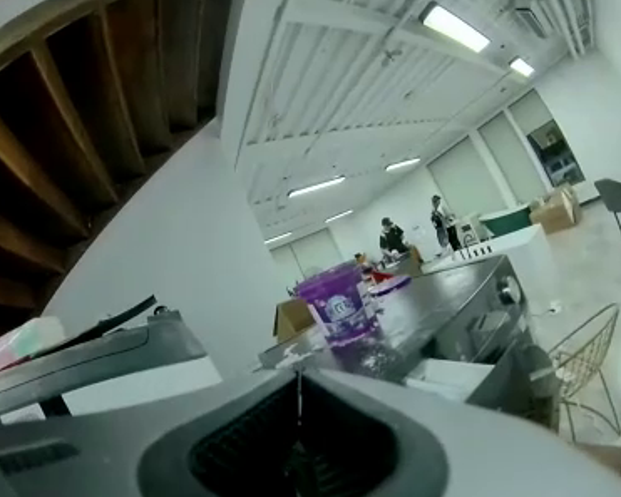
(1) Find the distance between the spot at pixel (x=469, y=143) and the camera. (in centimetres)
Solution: 436.1 centimetres, roughly.
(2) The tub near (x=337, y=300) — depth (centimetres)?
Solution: The camera is 53.7 centimetres from the tub near (x=337, y=300).
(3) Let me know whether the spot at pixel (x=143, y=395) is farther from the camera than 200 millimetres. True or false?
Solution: True
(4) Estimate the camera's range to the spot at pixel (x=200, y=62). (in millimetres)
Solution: About 1346 millimetres.
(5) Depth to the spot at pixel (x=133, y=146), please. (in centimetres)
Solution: 119.7 centimetres, roughly.
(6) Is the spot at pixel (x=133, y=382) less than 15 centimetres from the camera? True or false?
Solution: False
